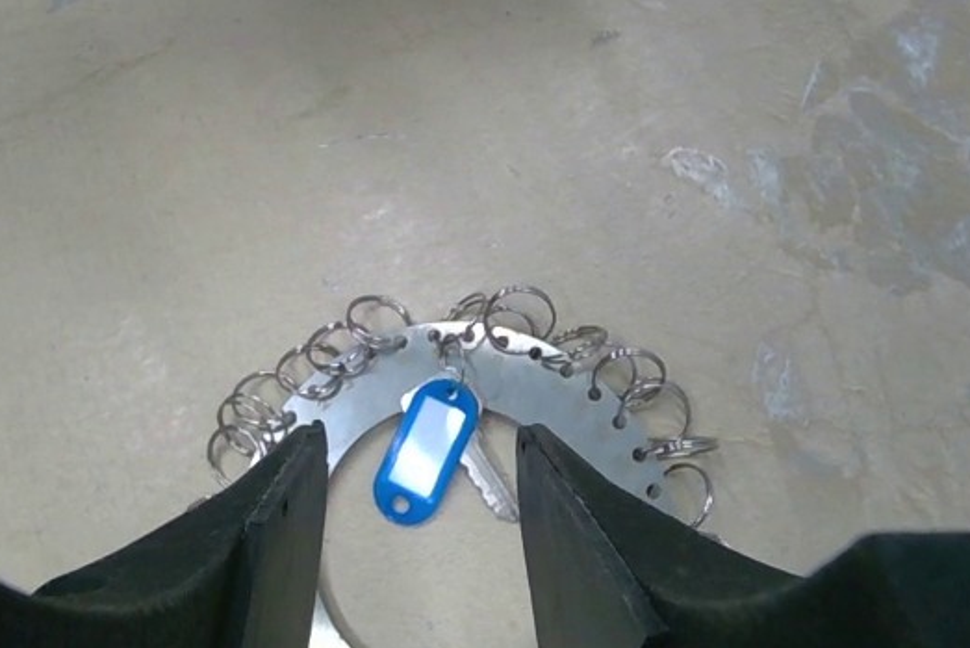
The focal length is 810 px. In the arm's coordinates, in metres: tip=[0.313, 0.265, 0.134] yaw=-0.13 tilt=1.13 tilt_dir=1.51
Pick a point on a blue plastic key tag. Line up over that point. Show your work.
Blue plastic key tag: at (436, 426)
Going straight down, the gripper lands at: (477, 469)
Gap right in the picture ≈ -0.012 m
Gap up in the picture ≈ 0.014 m
Picture right, in the arm's axes = (cos(yaw), sin(yaw)) = (cos(-0.13), sin(-0.13)) = (0.992, -0.130)
Picture up, in the arm's axes = (-sin(yaw), cos(yaw)) = (0.130, 0.992)
Move = gap right × picture right + gap up × picture up = -0.012 × (0.992, -0.130) + 0.014 × (0.130, 0.992) = (-0.010, 0.015) m
Goal = tip + move = (0.313, 0.265) + (-0.010, 0.015) = (0.303, 0.280) m
Distance to move = √((-0.010)² + 0.015²) = 0.018 m
Already lined up (within 0.02 m)? 0.018 < 0.02, so yes
